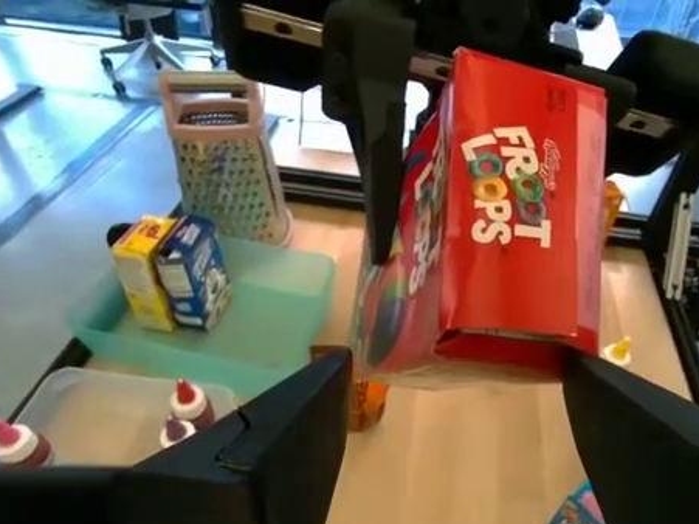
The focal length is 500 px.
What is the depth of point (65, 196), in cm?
215.4
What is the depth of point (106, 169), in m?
2.325
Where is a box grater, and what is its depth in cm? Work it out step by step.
Position in the image: (228, 172)
Opposite edges: (176, 167), (271, 148)
Size in the image = √((271 − 176)² + (167 − 148)²) = 97 px
True size ≈ 11.9 cm
Distance from the camera = focal length × true size ÷ size in the image = 500 × 11.9 ÷ 97 = 61.3 cm
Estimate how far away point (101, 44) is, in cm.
328.2
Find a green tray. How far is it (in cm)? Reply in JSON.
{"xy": [290, 293], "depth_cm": 67.0}
